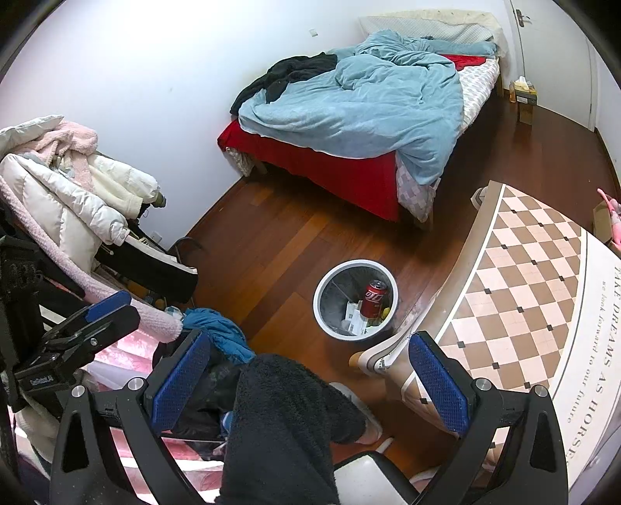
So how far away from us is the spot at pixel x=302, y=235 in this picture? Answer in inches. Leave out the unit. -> 49.9
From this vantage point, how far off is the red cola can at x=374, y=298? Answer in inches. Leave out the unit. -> 27.3
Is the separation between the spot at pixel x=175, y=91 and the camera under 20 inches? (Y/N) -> N
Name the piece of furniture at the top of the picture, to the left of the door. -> It is a bed with rumpled bedding on it.
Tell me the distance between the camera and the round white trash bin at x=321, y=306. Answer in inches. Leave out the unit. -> 28.2
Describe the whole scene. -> This is a bedroom with white walls and a dark reddish-brown wood floor, with an unmade bed near a white door. An open bin stands on the floor in the middle, with a brown-and-cream checkered covering to its right and a pile of pale jackets and other clothing on the left. Someone's leg in dark trousers is visible at the bottom, between black gripper parts with blue pads.
